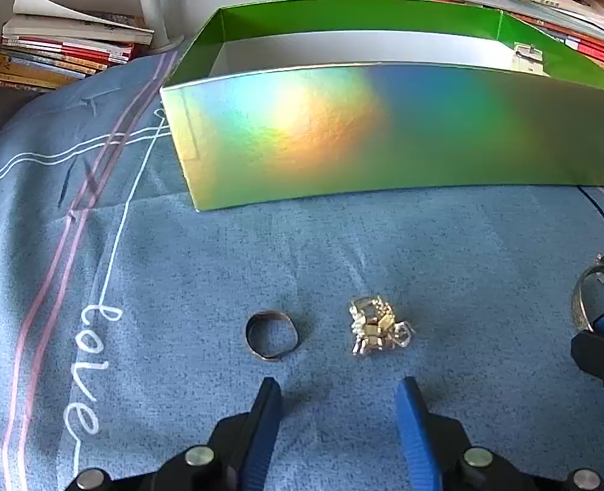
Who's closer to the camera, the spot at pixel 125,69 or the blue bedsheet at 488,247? The blue bedsheet at 488,247 is closer to the camera.
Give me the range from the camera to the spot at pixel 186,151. 16.7 cm.
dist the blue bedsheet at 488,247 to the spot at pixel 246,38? I get 27.8 cm.
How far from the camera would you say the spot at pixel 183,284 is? Estimated at 16.6 cm.
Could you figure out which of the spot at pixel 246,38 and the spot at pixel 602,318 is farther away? The spot at pixel 246,38 is farther.
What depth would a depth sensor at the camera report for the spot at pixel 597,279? Roughly 14.8 cm.
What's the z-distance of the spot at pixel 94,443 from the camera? About 11.5 cm from the camera.
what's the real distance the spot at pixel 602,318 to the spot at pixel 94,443 21.7 cm or so.
